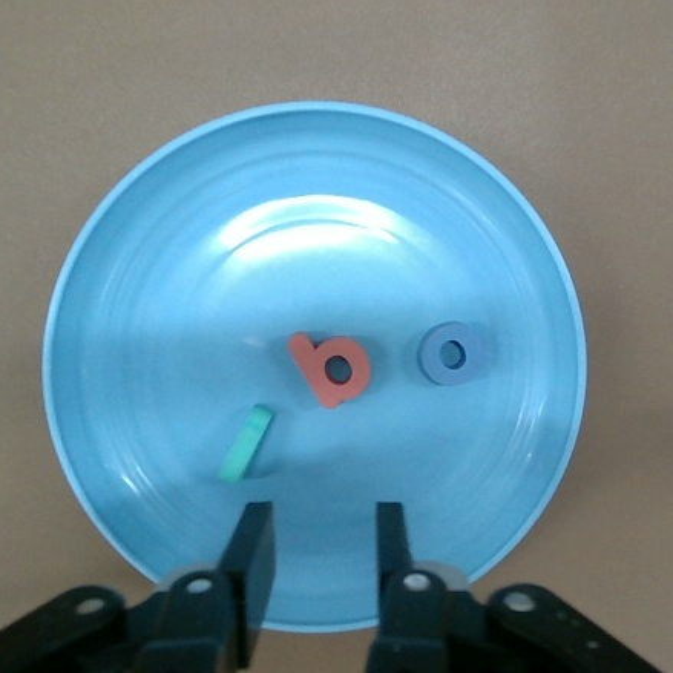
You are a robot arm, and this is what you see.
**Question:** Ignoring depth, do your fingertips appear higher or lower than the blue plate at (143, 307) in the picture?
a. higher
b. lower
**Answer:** b

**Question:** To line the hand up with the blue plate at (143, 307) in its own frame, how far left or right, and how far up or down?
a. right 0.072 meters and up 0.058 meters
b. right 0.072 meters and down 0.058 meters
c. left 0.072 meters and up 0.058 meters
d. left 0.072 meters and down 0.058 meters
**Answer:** c

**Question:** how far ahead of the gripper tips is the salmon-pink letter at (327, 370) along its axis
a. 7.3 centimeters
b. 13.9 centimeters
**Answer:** a

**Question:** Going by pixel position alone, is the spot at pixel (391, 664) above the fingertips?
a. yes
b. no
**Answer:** b

